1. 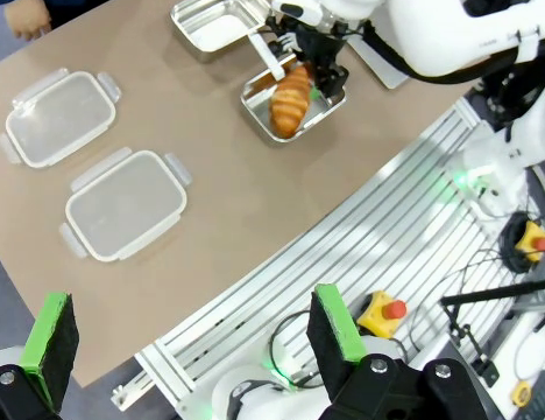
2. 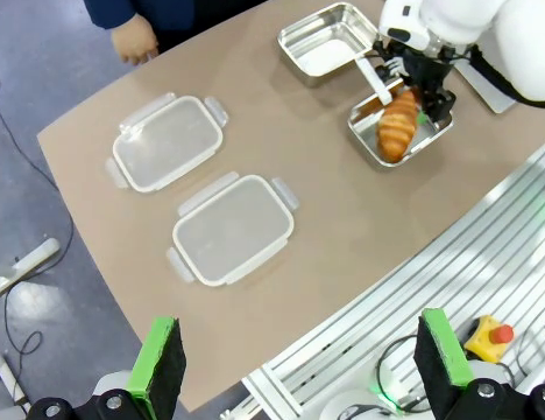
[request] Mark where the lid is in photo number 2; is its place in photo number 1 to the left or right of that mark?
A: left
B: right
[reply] A
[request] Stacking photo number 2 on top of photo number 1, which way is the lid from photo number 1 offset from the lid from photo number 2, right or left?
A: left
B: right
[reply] A
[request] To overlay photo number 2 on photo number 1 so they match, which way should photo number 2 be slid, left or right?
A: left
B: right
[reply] A
